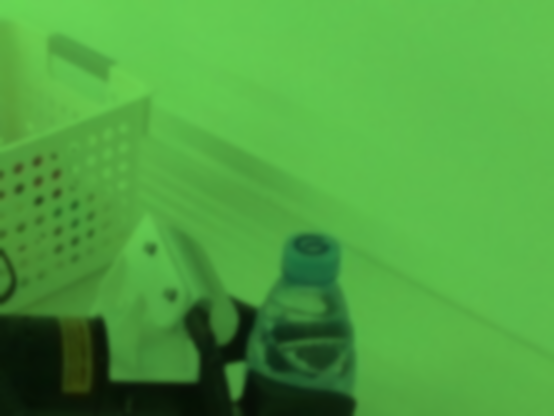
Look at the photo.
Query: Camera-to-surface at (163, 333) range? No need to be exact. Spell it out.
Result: twenty-one inches
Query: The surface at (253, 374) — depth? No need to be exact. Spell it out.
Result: twenty-three inches
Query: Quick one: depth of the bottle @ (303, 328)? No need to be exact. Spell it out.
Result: twenty-three inches
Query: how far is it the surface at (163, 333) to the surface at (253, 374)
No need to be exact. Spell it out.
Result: three inches
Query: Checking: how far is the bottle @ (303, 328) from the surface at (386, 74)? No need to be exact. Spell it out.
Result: eleven inches
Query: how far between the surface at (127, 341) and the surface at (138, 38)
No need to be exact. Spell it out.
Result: nineteen inches
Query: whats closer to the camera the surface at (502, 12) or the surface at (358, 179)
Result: the surface at (502, 12)
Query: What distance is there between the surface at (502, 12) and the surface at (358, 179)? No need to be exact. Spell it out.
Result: seven inches
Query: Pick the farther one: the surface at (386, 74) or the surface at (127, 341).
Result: the surface at (386, 74)
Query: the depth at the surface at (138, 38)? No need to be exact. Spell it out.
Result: thirty-eight inches
